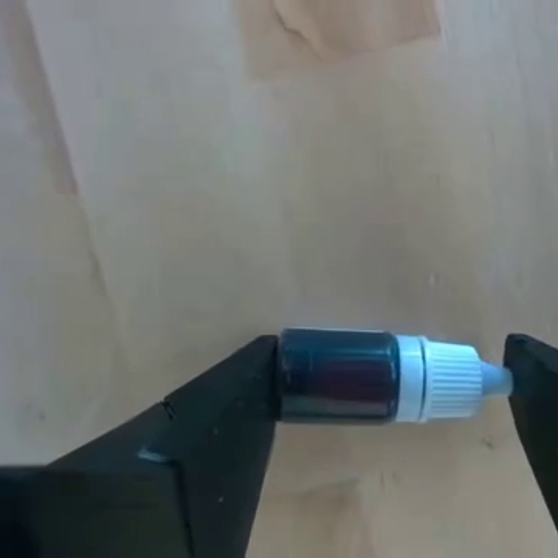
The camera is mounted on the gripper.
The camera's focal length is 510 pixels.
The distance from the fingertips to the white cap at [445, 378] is 0.6 inches.
